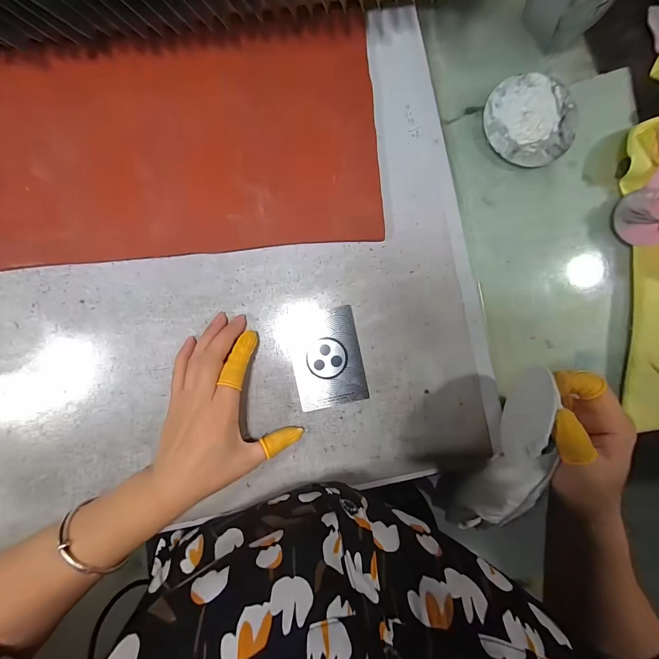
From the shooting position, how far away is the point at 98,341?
0.939 ft

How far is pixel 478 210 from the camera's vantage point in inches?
11.56

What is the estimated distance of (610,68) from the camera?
0.30 meters

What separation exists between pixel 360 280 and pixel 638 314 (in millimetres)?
252

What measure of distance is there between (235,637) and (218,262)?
253 mm

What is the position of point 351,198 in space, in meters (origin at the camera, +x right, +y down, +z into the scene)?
(0.020, -0.118, 0.282)

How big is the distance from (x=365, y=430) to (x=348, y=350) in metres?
0.07

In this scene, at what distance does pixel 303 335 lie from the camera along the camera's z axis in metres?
0.29

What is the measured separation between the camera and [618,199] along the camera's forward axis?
0.29m

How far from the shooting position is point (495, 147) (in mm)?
289

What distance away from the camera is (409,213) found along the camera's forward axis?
0.944 ft

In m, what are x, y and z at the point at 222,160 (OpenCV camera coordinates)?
(-0.095, -0.150, 0.279)

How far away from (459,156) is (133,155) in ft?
0.97

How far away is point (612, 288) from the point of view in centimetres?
29.1

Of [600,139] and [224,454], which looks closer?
[224,454]

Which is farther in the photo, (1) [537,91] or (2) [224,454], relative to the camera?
(1) [537,91]

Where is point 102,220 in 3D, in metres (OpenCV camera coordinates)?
(-0.207, -0.100, 0.287)

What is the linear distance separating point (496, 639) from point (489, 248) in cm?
27.6

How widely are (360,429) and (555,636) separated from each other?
16.6 cm

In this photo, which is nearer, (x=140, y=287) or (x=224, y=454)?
(x=224, y=454)

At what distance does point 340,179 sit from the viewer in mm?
281
